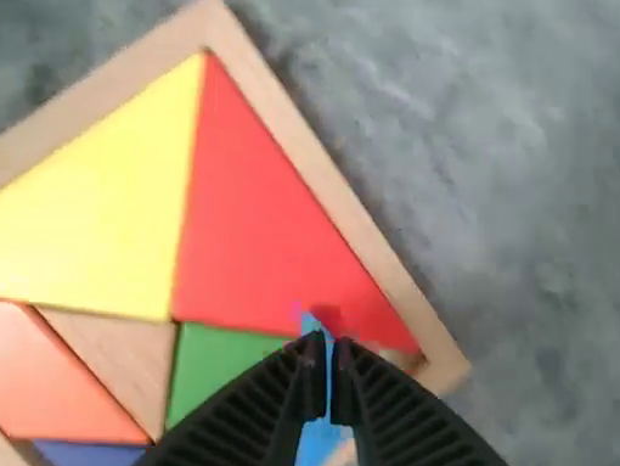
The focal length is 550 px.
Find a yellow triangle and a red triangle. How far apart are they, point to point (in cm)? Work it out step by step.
Yellow triangle: at (80, 235), depth ~ 14.3 cm
Red triangle: at (264, 256), depth ~ 15.1 cm
Difference across the image ~ 4.6 cm
Depth difference = 15.1 - 14.3 = 0.8 cm
Straight-line distance = sqrt(difference across the image**2 + depth difference**2) = sqrt(4.6**2 + 0.8**2) = 4.7 cm
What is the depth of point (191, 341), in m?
0.151
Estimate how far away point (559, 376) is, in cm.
17.8
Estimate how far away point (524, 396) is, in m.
0.177
